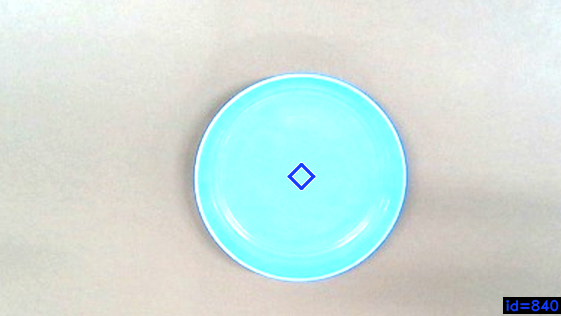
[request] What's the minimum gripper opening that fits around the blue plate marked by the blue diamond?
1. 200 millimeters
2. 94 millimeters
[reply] 1.
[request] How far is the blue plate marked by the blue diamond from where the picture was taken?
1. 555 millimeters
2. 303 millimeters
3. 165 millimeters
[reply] 1.
